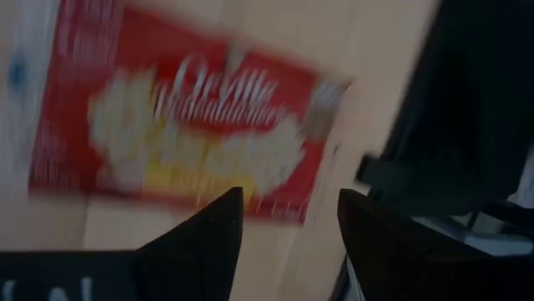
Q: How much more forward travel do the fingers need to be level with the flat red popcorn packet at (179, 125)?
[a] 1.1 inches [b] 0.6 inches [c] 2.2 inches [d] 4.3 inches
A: c
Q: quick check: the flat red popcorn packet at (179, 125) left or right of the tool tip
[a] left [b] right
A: a
